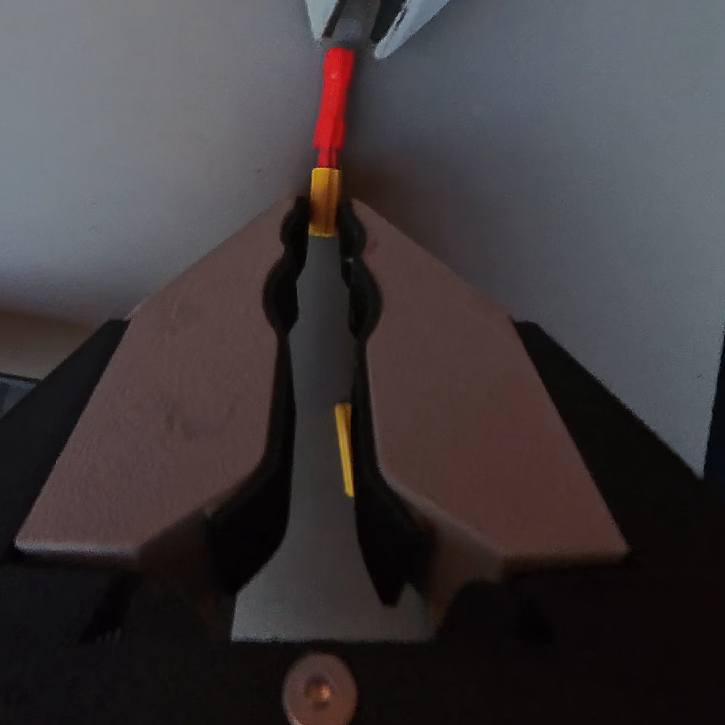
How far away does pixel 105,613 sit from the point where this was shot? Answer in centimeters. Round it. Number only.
6
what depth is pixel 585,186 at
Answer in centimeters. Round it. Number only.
18
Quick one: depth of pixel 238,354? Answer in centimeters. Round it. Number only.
9
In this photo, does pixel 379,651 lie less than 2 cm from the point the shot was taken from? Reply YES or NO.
NO
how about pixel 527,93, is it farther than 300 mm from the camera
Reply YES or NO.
NO
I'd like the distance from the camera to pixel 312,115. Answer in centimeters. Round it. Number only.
15
